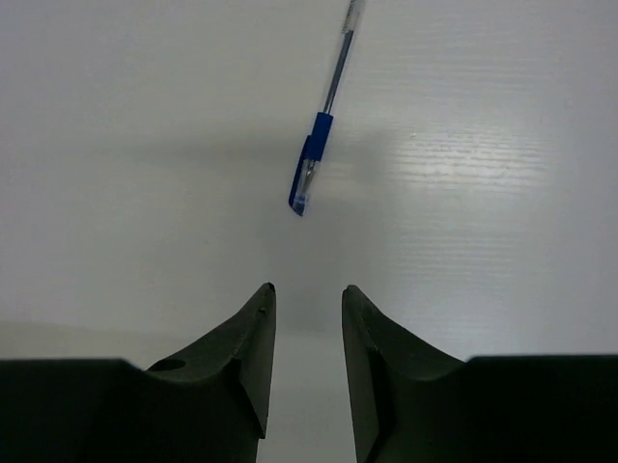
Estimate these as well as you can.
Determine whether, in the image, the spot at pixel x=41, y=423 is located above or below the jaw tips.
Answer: In the image, the spot at pixel x=41, y=423 is below the jaw tips.
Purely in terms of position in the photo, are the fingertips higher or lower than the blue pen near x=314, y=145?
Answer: The fingertips are lower in the photo.
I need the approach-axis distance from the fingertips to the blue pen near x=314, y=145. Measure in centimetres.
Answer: It's 11.6 centimetres.
